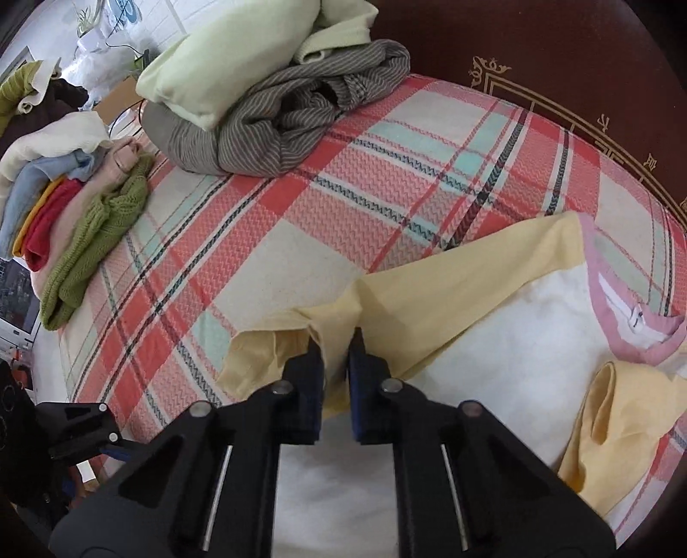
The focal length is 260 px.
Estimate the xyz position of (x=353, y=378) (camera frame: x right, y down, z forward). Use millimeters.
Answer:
(7, 37, 84)

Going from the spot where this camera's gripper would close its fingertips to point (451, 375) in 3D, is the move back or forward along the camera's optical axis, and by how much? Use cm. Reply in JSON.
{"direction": "back", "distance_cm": 1.9}

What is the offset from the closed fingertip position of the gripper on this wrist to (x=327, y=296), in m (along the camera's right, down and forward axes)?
(-0.004, -0.021, 0.020)

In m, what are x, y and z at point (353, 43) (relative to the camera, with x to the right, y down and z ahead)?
(0.018, -0.201, 0.171)

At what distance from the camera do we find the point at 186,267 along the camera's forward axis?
0.620ft

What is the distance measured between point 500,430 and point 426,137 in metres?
0.205

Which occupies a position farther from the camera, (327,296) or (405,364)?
(327,296)

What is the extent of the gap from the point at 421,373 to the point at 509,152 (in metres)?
0.181

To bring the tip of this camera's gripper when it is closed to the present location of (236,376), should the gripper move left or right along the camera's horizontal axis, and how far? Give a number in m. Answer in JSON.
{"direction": "left", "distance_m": 0.055}

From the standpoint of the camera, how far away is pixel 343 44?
0.169m

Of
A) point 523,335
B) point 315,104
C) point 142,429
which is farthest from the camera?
point 315,104

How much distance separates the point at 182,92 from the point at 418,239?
186 mm

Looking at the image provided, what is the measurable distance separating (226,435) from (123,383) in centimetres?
17.5

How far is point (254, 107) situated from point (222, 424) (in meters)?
0.190

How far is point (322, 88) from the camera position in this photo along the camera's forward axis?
0.639 ft

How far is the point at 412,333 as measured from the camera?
12.2 centimetres

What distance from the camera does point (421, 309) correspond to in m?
0.123

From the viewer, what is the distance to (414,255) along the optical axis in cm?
14.8

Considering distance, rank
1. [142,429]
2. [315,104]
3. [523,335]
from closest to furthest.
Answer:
[523,335] < [142,429] < [315,104]

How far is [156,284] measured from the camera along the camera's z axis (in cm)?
19.0

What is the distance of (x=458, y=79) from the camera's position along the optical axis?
0.763 ft

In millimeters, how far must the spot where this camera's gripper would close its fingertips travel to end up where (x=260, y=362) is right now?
43

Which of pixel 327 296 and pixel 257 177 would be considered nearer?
pixel 327 296

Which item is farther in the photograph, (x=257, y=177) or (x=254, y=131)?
(x=257, y=177)

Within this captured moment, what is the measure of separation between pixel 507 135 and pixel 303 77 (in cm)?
17.9

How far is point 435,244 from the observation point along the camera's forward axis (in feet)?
0.484

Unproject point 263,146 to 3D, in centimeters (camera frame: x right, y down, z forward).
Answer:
(-5.3, -9.3, 18.0)
